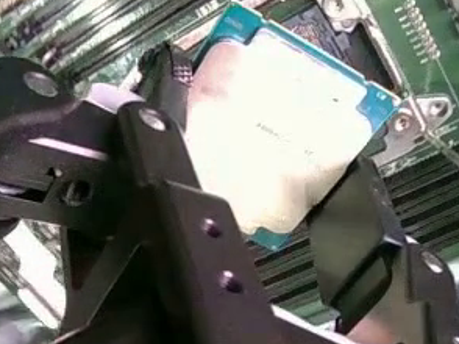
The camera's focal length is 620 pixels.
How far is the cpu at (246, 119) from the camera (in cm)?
15.5
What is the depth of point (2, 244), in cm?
25.8
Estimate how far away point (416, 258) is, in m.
0.124
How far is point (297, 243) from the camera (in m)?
0.240
